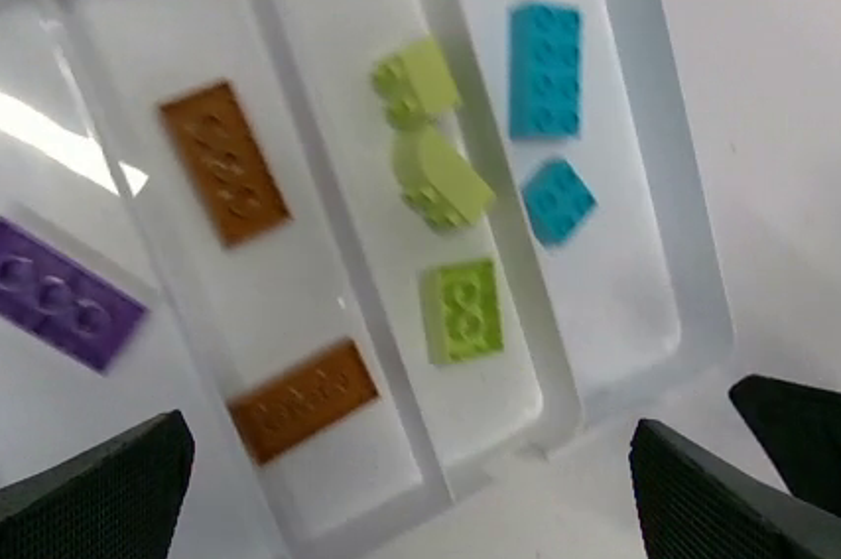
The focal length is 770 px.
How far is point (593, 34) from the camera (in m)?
0.41
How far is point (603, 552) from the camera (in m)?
0.46
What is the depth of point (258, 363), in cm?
34.9
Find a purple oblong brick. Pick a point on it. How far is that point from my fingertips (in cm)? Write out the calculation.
Where the fingertips would meet: pixel (407, 429), depth ≈ 14.9 cm
Purple oblong brick: pixel (46, 296), depth ≈ 29.0 cm
Ahead = object depth − fingertip depth = 29.0 − 14.9 = 14.1 cm
Right of the fingertips ≈ -14.3 cm
Down from the fingertips ≈ -3.3 cm
Straight-line distance = √(ahead² + right² + down²) = √(14.1² + (-14.3)² + (-3.3)²) = 20.4 cm
